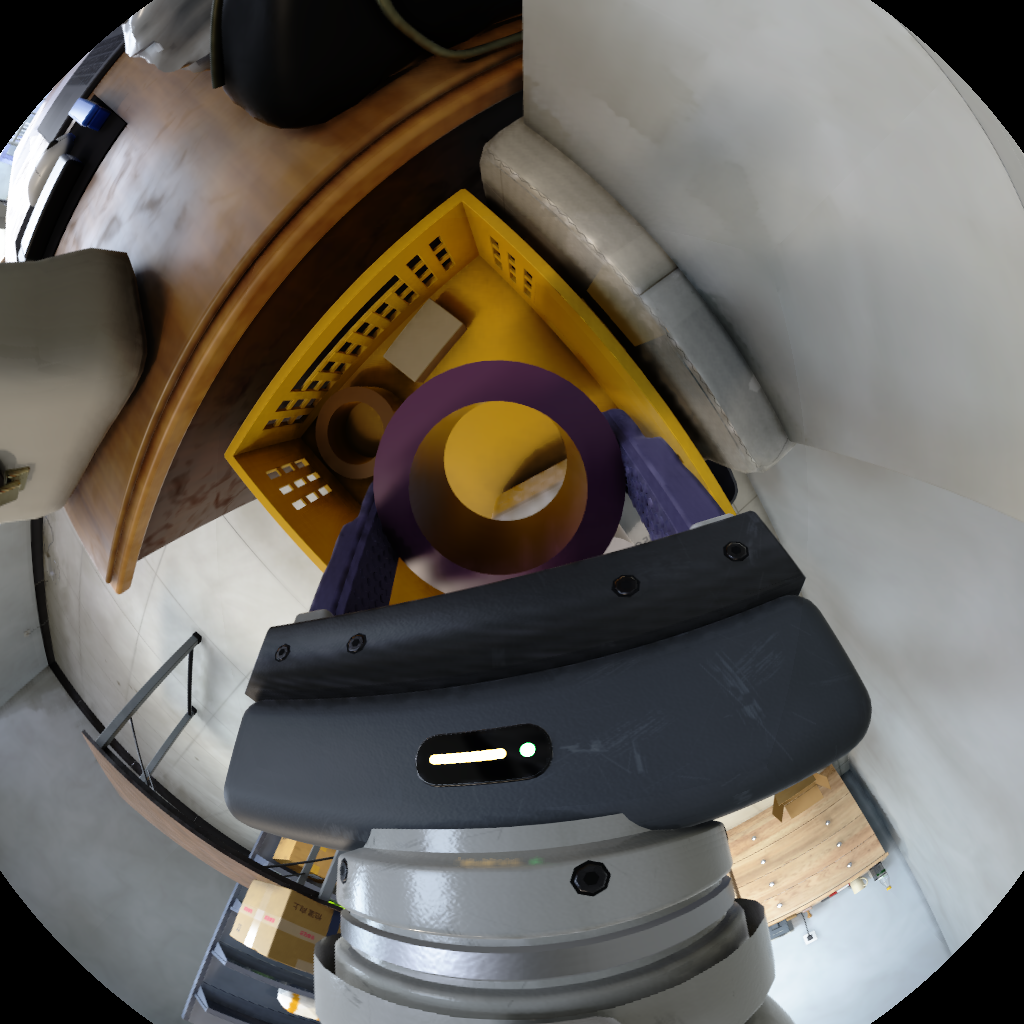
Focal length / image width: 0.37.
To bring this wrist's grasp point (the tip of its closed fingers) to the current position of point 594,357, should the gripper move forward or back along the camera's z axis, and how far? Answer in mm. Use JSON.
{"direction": "forward", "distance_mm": 91}

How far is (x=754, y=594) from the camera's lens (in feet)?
0.162

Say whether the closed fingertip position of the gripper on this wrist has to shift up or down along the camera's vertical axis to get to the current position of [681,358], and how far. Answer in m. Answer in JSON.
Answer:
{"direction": "up", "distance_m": 0.060}

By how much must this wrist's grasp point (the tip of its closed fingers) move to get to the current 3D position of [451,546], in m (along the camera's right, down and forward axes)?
(-0.017, 0.033, -0.010)

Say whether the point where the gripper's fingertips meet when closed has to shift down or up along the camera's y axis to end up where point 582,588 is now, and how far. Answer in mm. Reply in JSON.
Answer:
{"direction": "down", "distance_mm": 33}

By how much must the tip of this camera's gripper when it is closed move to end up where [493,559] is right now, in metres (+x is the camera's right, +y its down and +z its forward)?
(-0.002, 0.038, -0.006)

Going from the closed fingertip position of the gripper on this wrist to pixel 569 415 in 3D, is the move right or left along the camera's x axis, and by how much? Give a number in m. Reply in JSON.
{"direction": "right", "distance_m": 0.024}

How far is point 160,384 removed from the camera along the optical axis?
5.27 inches

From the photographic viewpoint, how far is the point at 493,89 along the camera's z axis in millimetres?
99

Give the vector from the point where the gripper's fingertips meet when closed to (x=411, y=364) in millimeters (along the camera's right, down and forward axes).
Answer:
(-73, -96, 122)

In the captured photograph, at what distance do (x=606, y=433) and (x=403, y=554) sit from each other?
0.268 feet

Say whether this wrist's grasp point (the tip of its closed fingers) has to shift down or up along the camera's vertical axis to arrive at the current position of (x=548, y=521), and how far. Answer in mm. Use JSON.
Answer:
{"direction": "down", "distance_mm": 24}

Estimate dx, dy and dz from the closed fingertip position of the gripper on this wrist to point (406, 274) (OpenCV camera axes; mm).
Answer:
(-66, -142, 64)

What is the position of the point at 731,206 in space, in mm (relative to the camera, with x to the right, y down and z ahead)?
(78, -109, 87)

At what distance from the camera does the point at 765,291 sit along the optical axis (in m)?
0.109

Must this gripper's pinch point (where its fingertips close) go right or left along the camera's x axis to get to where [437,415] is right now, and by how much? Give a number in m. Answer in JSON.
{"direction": "left", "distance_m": 0.018}

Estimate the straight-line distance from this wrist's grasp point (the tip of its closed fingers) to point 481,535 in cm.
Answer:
3.5

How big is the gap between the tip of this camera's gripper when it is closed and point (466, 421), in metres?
0.174

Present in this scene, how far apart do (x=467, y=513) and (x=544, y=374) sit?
0.088 meters

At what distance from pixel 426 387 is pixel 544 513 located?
0.088 metres
